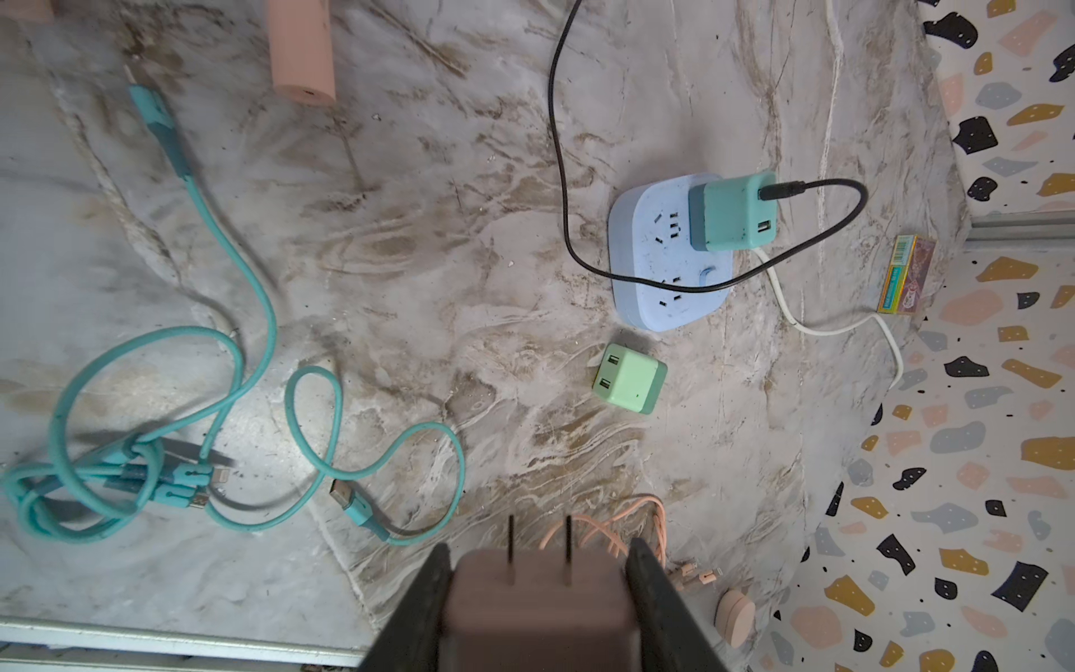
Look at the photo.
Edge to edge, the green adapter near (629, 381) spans 5 cm.
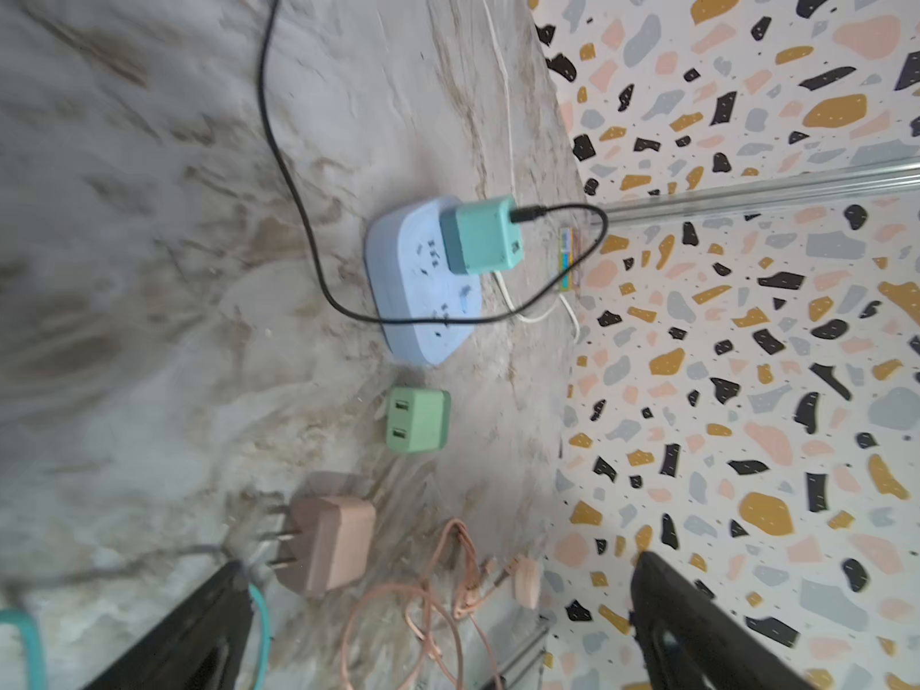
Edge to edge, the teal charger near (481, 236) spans 5 cm.
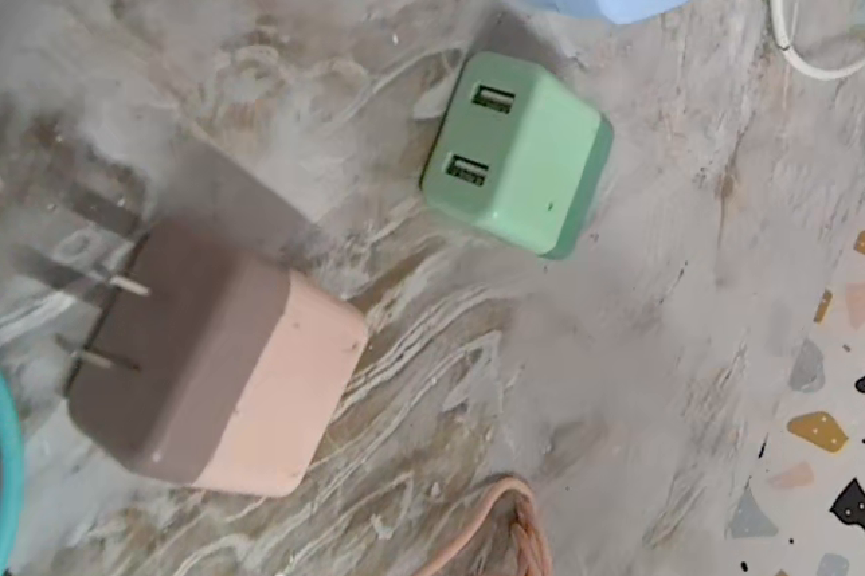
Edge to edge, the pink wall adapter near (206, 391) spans 5 cm.
